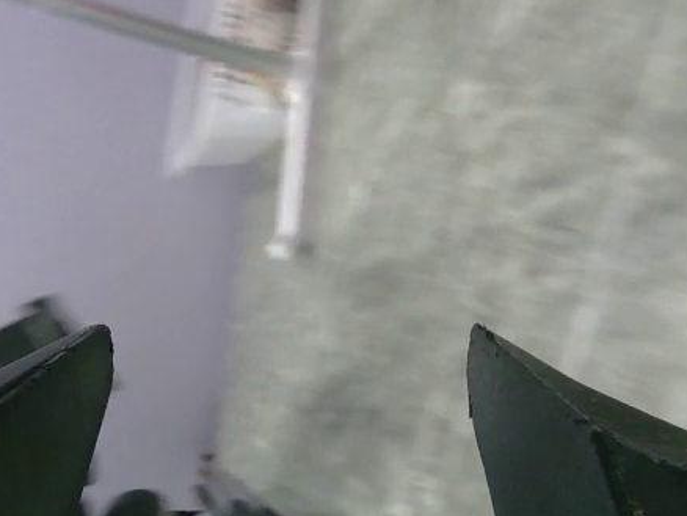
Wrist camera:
The camera sees the spot at pixel x=239, y=259 at a depth of 79.5 centimeters.
Between the spot at pixel x=601, y=30 and the spot at pixel x=127, y=396, the lens is nearest to the spot at pixel x=601, y=30.
Relative to the camera, the spot at pixel x=552, y=134 sits at a depth of 28.1 centimeters.
